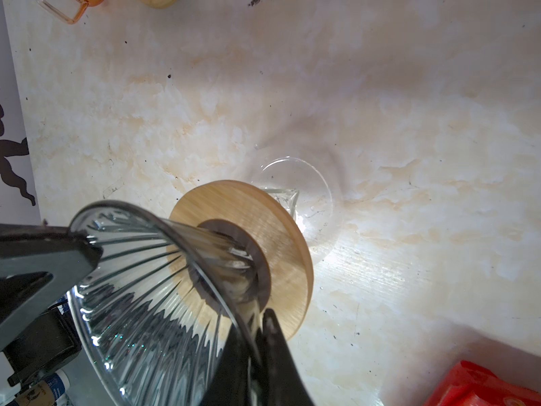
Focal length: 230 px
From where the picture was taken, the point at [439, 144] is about 7.2 inches away.
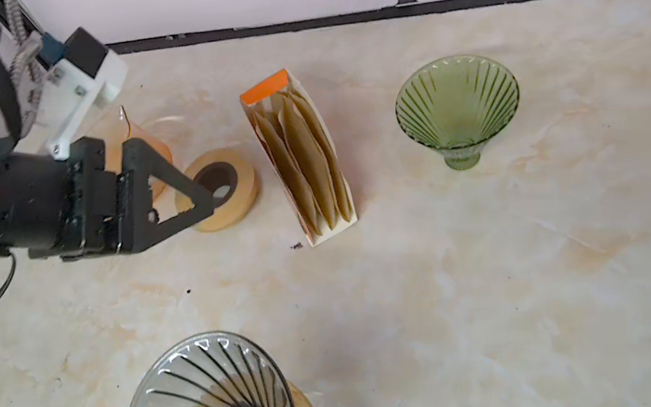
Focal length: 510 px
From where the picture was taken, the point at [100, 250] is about 11.2 inches away.
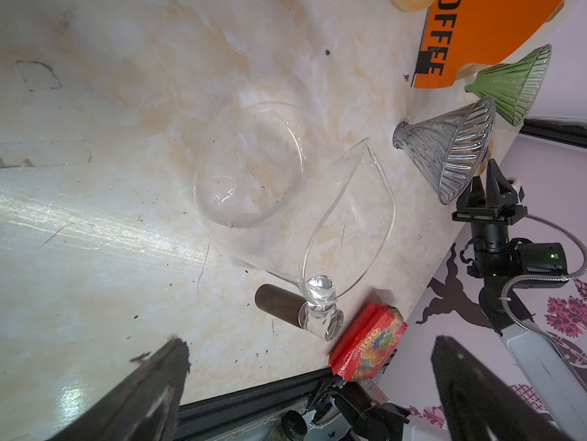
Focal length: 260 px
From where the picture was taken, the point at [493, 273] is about 17.4 inches away.
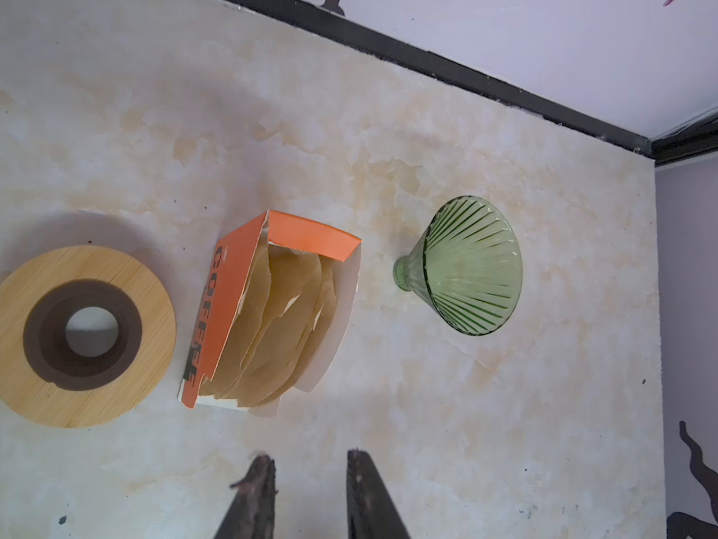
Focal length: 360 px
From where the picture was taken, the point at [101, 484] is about 8.2 inches away.
